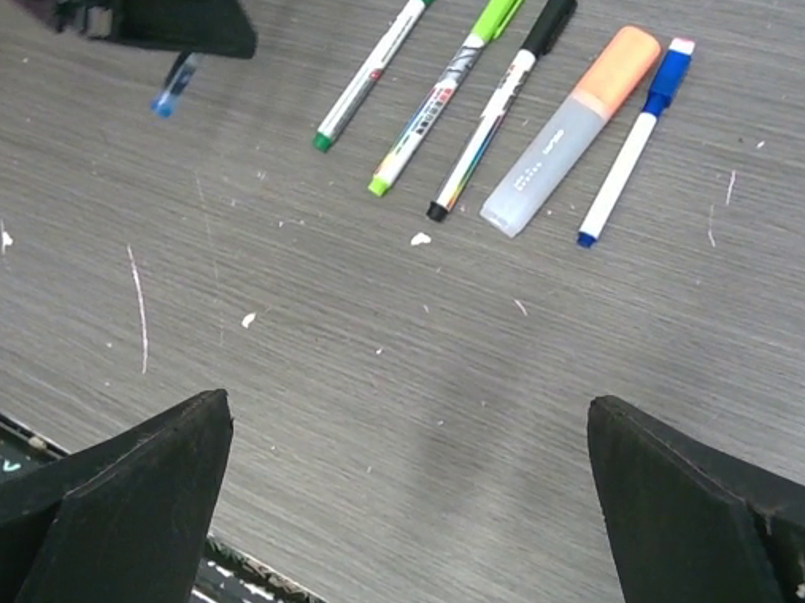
How much more forward travel do the fingers need to be level with the blue pen seen at [675, 62]? Answer in cm.
Answer:
20.8
How far across, left or right, is the blue pen seen at [675, 62] from the jaws? Answer in cm. Count left as positive.
Answer:
-12.7
